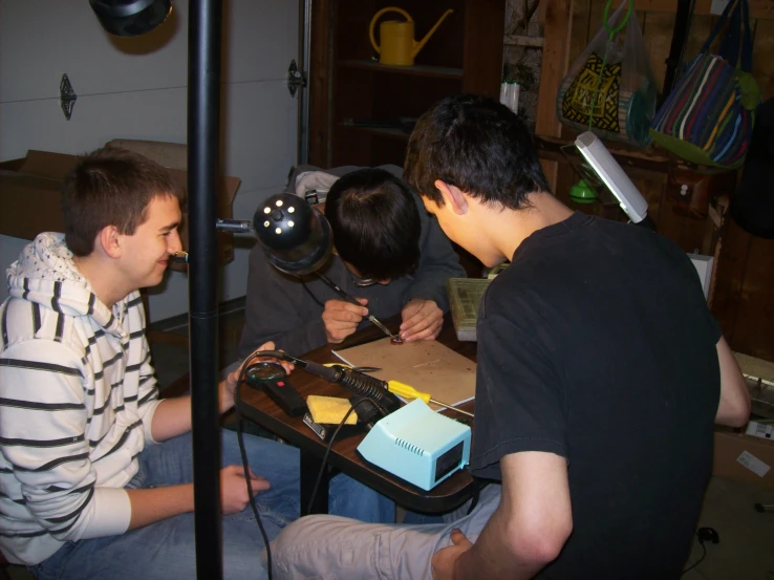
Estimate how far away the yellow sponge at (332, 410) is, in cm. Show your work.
Edge pixels: (308, 410), (355, 412)
True span across the view ~ 9.0 cm
Span in the image = sqrt((355 - 308)**2 + (412 - 410)**2) = 47 px
Focal length ~ 710 px
Distance = focal length * true span / span in the image = 710 * 9.0 / 47 = 136.0 cm
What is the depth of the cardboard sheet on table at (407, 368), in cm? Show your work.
Edge pixels: (342, 349), (474, 398)
True span across the view ~ 31.2 cm
Span in the image = sqrt((474 - 342)**2 + (398 - 349)**2) = 141 px
Distance = focal length * true span / span in the image = 710 * 31.2 / 141 = 157.1 cm
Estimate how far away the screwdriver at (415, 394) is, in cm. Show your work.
Edge pixels: (389, 381), (472, 417)
True span across the view ~ 18.2 cm
Span in the image = sqrt((472 - 389)**2 + (417 - 381)**2) = 90 px
Distance = focal length * true span / span in the image = 710 * 18.2 / 90 = 143.6 cm
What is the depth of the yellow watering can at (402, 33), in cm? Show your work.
Edge pixels: (376, 13), (452, 12)
True span across the view ~ 35.3 cm
Span in the image = sqrt((452 - 376)**2 + (13 - 12)**2) = 76 px
Distance = focal length * true span / span in the image = 710 * 35.3 / 76 = 329.8 cm
